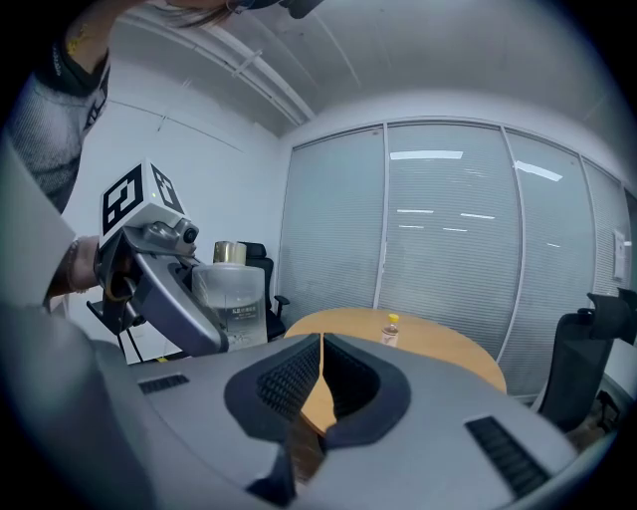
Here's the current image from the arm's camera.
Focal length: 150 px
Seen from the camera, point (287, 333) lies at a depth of 0.65 m.
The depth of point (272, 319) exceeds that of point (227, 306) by 1.26 m.
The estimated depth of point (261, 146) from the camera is 1.52 m.
